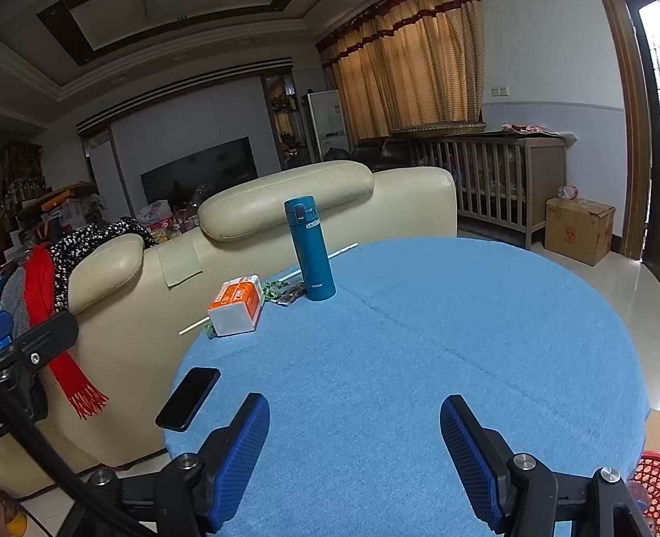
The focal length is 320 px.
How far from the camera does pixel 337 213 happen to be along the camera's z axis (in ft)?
3.08

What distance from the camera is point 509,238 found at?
2168 millimetres

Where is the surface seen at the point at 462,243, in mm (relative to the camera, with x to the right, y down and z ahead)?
(384, -80, 863)

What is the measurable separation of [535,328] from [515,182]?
1894 millimetres

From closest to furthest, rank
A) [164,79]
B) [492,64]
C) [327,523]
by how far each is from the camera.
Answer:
[327,523], [492,64], [164,79]

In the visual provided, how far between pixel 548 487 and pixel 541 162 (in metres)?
2.42

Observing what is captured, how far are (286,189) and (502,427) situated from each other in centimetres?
76.8

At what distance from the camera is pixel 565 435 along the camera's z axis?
0.888 ft

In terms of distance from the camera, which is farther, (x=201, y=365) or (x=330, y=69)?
(x=330, y=69)

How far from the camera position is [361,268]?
83.9 cm

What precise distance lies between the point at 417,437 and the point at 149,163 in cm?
447.1

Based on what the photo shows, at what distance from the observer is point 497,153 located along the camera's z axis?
1.96 m

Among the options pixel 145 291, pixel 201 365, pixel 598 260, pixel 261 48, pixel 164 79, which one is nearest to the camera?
pixel 201 365

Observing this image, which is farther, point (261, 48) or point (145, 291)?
point (261, 48)

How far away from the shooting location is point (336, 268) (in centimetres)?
87.6

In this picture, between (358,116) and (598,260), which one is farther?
(358,116)

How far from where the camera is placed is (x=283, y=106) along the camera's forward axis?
4378 millimetres

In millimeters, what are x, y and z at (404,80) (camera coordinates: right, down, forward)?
(829, -2273, 3211)

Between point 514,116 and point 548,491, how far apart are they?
10.308 feet

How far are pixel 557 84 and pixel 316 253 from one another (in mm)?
2664

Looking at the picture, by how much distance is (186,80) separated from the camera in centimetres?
353.3

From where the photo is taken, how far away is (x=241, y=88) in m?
3.99

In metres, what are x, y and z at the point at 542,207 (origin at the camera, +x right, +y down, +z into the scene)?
(1.554, -0.513, 1.934)
